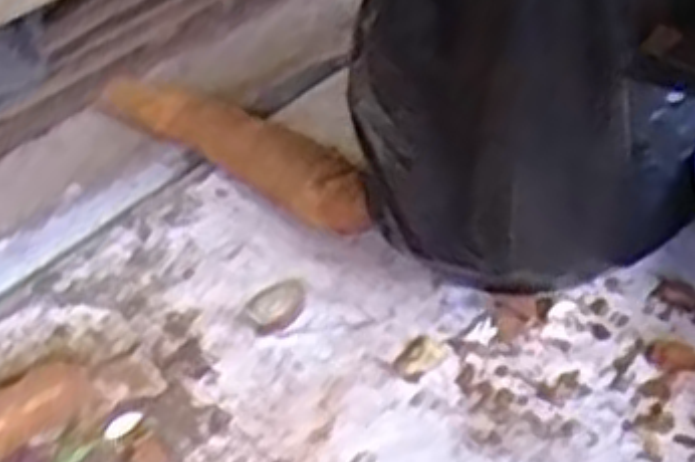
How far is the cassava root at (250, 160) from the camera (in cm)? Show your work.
Endpoints: (104, 87), (371, 219)
True size ≈ 17.5 cm
Size in pixels = √((371 - 104)² + (219 - 87)²) = 298 px
Focal length ≈ 1290 px
Depth = focal length × true size / size in pixels = 1290 × 17.5 / 298 = 75.8 cm
